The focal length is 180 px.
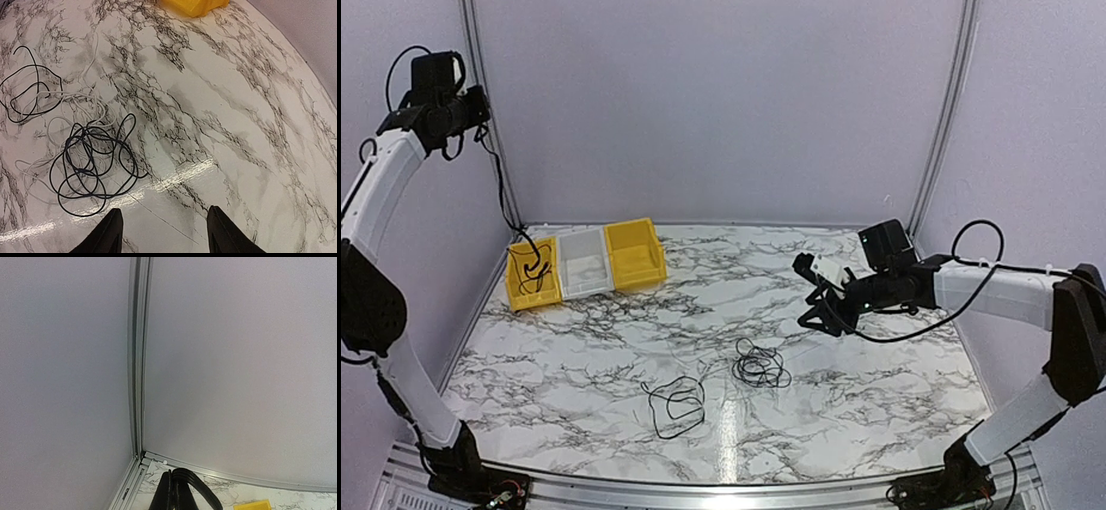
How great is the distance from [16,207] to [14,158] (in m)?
0.07

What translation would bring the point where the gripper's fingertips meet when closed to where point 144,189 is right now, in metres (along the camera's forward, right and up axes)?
(0.111, -0.024, -0.024)

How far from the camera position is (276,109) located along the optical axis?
264 mm

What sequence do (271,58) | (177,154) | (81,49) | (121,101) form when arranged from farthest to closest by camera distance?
(271,58) → (81,49) → (121,101) → (177,154)

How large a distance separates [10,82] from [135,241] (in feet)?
1.11

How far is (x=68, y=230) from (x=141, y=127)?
6.44 inches

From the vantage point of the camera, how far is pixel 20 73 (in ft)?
0.84

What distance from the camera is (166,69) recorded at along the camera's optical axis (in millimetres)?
273

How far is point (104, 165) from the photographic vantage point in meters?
0.21

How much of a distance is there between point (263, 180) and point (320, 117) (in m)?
0.20

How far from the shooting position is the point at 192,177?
8.43 inches

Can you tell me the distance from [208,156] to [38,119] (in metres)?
0.25

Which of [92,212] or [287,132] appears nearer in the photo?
[92,212]

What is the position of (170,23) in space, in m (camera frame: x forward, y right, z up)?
(0.320, 0.013, 0.200)

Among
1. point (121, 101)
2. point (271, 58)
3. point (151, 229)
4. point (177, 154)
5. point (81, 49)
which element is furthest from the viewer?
point (271, 58)

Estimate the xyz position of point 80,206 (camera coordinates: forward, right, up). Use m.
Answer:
(0.189, -0.101, -0.098)

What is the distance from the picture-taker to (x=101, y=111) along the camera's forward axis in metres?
0.24

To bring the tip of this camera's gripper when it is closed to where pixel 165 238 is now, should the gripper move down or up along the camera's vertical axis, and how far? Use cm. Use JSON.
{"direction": "down", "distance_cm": 8.0}

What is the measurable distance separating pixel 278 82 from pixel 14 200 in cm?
47.6

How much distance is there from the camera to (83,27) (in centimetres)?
30.5

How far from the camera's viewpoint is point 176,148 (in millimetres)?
227

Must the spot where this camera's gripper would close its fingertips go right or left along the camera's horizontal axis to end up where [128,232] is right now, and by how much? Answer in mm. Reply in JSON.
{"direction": "left", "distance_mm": 42}

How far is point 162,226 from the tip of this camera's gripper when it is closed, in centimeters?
11.6

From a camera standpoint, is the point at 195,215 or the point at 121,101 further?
the point at 121,101

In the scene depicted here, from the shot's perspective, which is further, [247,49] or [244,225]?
[247,49]

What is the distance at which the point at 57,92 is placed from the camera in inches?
9.59

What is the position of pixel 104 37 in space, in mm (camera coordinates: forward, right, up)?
(293, -108, 159)
